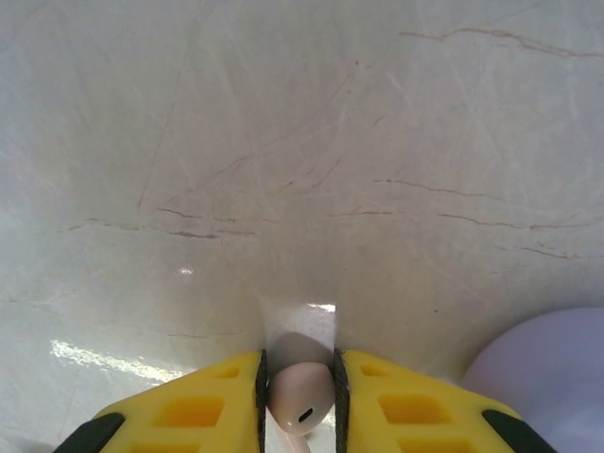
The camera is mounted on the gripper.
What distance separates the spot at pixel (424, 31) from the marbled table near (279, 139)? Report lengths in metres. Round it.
0.03 m.
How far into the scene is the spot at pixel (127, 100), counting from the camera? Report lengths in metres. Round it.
0.07 m.
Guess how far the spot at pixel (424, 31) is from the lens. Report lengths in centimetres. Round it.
6 cm.
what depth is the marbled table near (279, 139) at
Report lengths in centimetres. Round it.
7 cm.
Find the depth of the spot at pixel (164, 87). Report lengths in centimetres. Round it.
7 cm.
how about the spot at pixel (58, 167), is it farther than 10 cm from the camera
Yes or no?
No.
